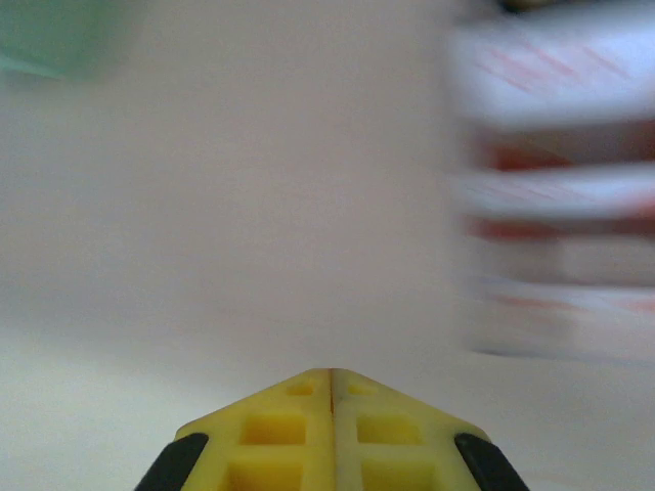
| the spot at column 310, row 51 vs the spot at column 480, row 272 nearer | spot at column 480, row 272 |
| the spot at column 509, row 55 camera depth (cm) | 16 |
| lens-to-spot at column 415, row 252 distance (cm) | 17 |
